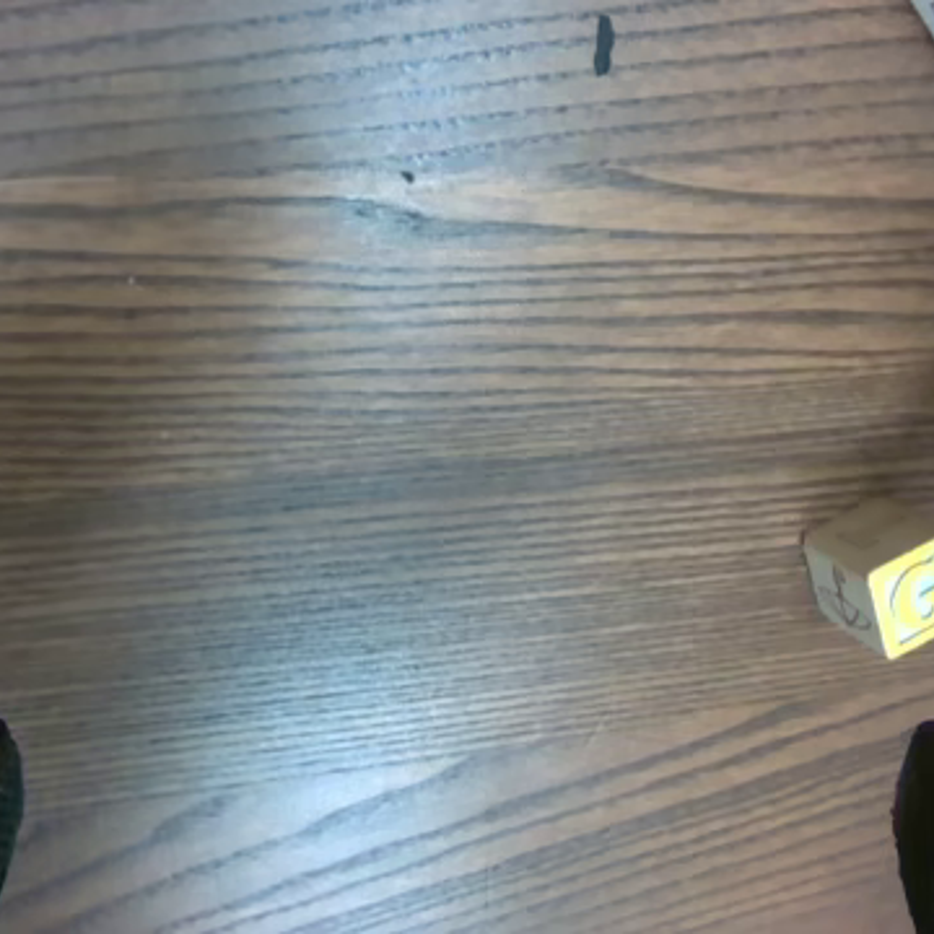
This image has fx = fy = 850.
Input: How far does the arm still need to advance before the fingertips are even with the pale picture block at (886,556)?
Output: about 123 millimeters
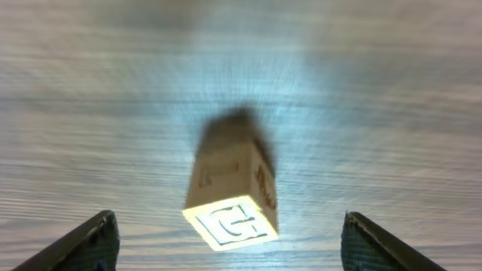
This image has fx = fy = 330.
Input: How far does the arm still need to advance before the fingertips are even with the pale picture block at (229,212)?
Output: about 25 millimeters
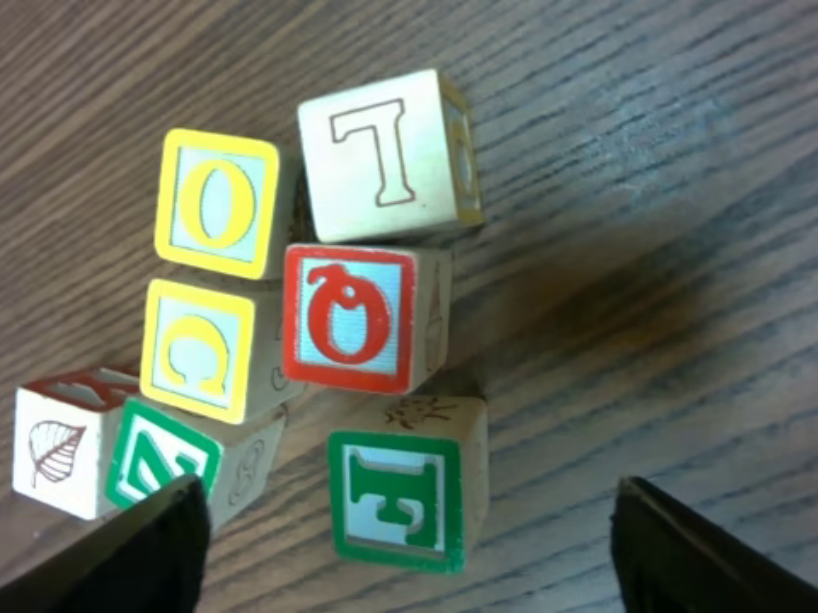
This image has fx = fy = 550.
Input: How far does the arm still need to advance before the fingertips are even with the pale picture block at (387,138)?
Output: about 40 millimeters
